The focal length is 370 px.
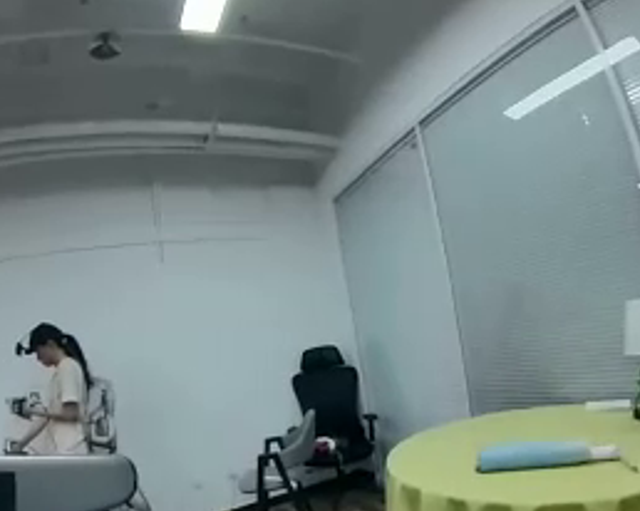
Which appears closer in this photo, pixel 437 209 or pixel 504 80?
pixel 504 80

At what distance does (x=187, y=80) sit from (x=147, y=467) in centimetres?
288.3

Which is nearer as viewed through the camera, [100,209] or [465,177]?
[465,177]

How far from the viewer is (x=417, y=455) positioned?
0.972 metres

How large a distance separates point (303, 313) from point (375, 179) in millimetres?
1159

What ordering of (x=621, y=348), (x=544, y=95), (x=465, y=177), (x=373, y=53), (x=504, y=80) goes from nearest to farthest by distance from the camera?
(x=621, y=348) → (x=544, y=95) → (x=504, y=80) → (x=465, y=177) → (x=373, y=53)

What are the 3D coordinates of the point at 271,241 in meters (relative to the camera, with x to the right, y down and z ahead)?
(-0.387, -0.115, 3.104)

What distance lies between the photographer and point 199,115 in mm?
3010

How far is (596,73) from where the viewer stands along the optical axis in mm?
1306

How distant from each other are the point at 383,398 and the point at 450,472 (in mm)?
1856

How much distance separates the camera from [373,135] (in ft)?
8.797

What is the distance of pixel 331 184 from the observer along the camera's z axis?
3222 millimetres

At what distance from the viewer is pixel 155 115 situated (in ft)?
9.360

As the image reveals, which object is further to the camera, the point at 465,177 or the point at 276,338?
the point at 276,338

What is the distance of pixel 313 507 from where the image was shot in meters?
2.226

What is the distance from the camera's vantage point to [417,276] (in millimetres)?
2241

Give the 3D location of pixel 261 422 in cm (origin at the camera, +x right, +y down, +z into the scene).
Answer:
(-46.2, 122.2, 260.1)

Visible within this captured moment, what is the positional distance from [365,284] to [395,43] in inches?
65.03

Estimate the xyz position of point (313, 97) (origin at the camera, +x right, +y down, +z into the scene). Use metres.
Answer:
(-0.069, -1.422, 3.478)

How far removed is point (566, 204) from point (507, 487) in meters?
1.254

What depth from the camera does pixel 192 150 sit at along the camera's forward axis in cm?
272.8

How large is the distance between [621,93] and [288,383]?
8.723 ft

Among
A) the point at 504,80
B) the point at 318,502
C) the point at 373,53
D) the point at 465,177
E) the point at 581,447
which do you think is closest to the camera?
the point at 581,447
